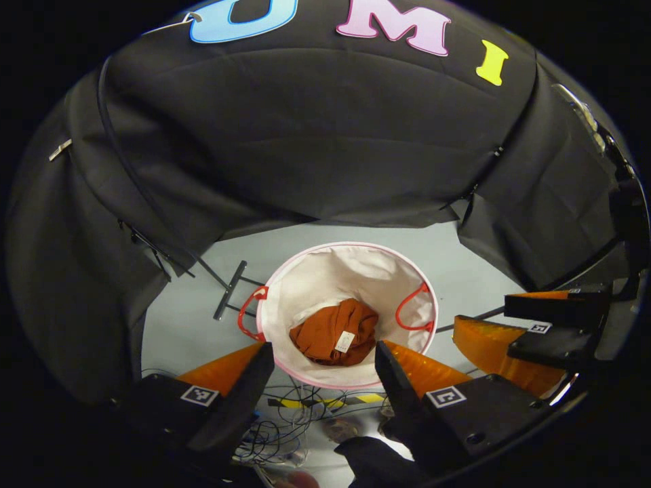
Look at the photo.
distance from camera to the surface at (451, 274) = 972 millimeters
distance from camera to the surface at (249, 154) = 583 millimeters
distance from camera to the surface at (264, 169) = 642 millimeters
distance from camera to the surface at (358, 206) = 842 millimeters
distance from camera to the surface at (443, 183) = 759 millimeters
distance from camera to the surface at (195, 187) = 646 millimeters
